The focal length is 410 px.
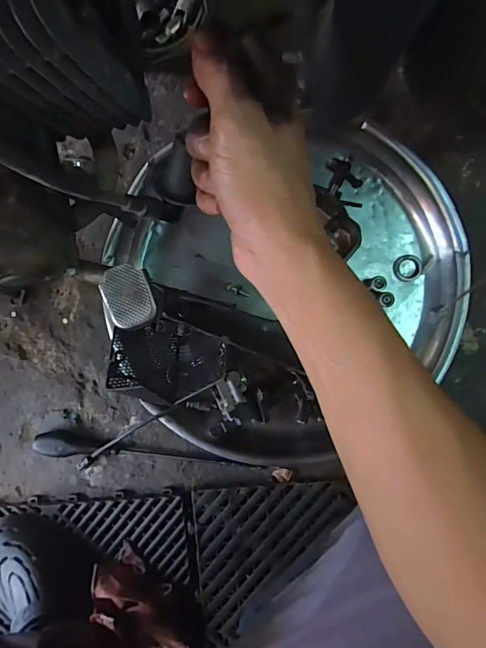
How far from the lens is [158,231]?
587mm

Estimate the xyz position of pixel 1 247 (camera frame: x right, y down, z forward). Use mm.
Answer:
(-165, -53, 278)

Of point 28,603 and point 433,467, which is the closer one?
point 433,467

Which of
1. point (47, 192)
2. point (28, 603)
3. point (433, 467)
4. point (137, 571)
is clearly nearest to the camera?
point (433, 467)

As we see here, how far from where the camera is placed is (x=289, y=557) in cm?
58.0

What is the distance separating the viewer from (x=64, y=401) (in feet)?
2.016

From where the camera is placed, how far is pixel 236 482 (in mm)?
596

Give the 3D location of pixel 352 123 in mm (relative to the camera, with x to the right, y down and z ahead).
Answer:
(156, -285, 578)

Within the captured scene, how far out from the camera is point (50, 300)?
611mm

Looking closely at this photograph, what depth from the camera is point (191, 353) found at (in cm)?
58.7

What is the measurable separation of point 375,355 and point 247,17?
617 mm

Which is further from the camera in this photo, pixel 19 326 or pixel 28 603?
pixel 19 326

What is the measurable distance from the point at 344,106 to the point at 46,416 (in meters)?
0.638

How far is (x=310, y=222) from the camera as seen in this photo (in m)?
0.211

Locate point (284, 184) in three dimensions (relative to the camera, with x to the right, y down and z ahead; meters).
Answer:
(0.021, -0.071, 0.205)

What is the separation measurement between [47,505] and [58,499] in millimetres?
18

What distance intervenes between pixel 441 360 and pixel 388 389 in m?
0.386

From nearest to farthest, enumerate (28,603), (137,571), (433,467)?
1. (433,467)
2. (28,603)
3. (137,571)

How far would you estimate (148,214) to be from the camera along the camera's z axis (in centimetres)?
28.7

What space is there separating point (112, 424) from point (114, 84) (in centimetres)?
48.0

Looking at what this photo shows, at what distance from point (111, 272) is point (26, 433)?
42.5cm

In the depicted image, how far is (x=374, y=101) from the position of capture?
1.830 feet

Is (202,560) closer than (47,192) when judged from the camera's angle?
No
